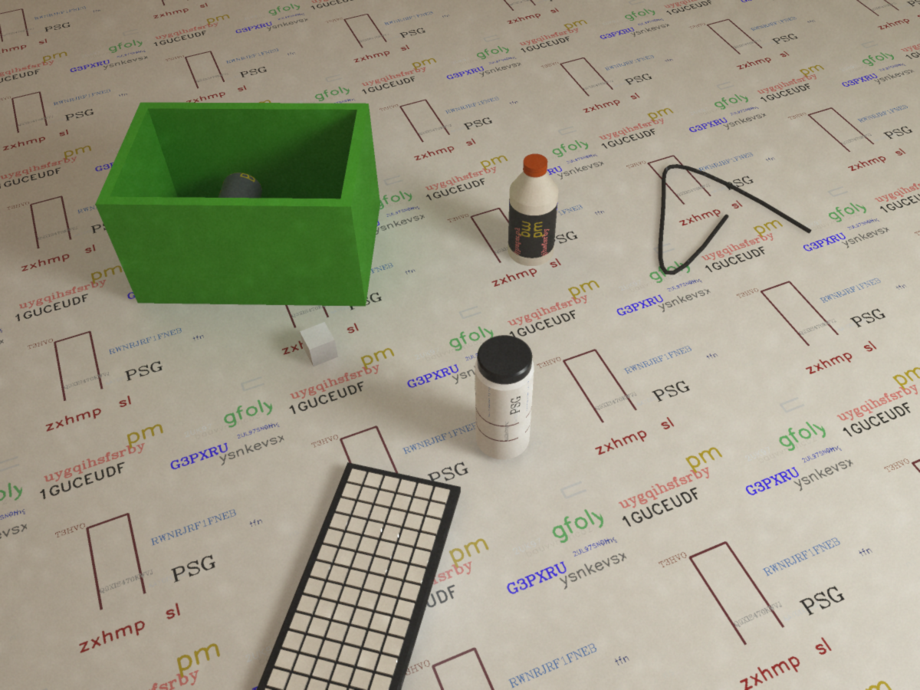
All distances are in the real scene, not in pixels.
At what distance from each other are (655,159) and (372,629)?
2.688 ft

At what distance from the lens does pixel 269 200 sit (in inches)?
41.74

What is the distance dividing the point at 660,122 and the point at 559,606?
32.23 inches

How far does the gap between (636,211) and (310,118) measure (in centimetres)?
46.8

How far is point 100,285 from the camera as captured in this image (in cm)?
121.5

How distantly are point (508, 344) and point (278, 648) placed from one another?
0.37 m

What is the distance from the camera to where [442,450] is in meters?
1.03

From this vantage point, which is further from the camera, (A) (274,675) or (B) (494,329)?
(B) (494,329)

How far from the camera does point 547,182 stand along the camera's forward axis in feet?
3.73

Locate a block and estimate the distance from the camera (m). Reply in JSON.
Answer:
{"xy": [319, 344], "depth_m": 1.097}

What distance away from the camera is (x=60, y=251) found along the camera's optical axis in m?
1.26

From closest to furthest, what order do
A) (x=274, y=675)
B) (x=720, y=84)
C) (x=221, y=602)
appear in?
(x=274, y=675) < (x=221, y=602) < (x=720, y=84)

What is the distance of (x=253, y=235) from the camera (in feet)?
3.58

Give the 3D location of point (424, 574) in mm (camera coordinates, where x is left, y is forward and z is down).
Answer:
(36, 922, 232)

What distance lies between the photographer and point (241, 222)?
107.6 cm

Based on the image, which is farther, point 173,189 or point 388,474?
point 173,189

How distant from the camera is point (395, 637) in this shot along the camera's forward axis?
88.1cm

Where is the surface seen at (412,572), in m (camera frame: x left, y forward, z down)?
(0.048, 0.921, 0.230)
